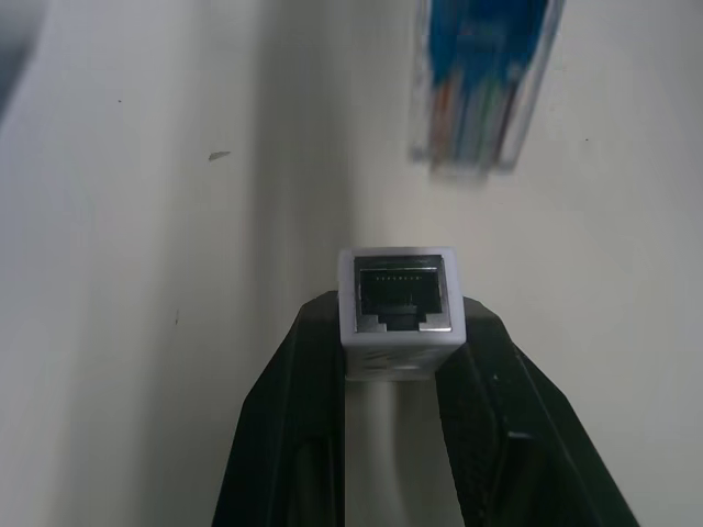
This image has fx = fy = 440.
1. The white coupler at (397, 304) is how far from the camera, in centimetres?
I'd estimate 7.6 centimetres.
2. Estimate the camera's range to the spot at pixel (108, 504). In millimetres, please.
I'd estimate 90 millimetres.
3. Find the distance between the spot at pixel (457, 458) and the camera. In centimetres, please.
Its depth is about 7.6 centimetres.
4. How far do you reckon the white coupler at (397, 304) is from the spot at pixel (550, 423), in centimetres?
Roughly 3.0 centimetres in a straight line.
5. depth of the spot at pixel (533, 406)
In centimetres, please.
Its depth is about 6.3 centimetres.
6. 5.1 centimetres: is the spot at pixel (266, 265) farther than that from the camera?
Yep
